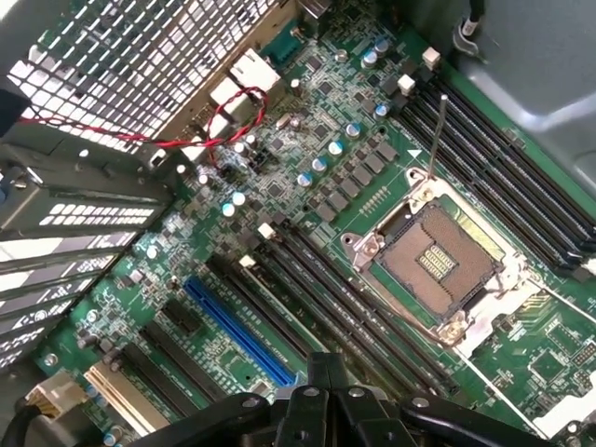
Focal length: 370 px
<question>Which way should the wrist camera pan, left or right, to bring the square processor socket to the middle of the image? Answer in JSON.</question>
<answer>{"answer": "right"}</answer>
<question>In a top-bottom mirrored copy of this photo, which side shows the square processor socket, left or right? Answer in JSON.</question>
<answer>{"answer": "right"}</answer>
